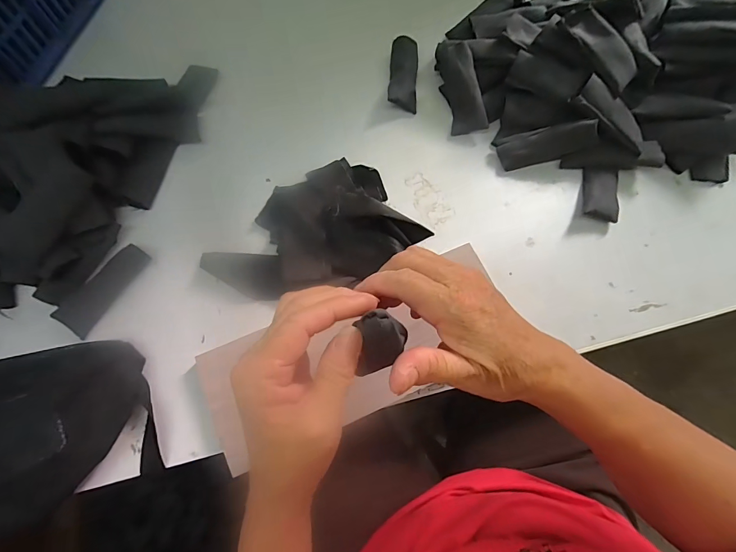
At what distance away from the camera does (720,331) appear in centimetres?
109.6

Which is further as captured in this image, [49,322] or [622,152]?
[622,152]

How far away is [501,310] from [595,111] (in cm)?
32.9

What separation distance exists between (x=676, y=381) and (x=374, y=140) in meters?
1.260

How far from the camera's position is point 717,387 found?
1.100 m

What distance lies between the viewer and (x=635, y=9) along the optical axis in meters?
0.416

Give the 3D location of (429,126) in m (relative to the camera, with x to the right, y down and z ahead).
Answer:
(0.080, -0.194, 0.481)

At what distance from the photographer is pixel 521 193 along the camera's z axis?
446 millimetres

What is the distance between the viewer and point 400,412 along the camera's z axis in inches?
18.15

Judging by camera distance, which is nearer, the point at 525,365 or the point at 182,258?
the point at 525,365

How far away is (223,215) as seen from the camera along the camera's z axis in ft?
1.435

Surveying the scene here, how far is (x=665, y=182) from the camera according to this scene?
45.4 centimetres

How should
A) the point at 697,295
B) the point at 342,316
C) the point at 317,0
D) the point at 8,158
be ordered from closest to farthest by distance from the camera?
the point at 342,316 → the point at 8,158 → the point at 697,295 → the point at 317,0

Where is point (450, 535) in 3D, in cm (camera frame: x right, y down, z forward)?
(6.9, 21.7, 30.9)

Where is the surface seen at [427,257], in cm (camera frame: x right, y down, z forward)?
(3.8, -1.2, 23.5)

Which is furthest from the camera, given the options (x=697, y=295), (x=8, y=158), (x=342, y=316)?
(x=697, y=295)

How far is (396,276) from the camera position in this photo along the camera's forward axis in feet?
0.722

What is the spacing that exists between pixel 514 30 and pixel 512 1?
132 mm

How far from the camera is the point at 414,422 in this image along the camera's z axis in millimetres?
458

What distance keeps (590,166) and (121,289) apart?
1.847 feet

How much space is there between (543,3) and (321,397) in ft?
1.995

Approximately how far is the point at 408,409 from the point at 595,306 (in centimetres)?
24.8

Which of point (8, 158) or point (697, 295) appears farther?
point (697, 295)
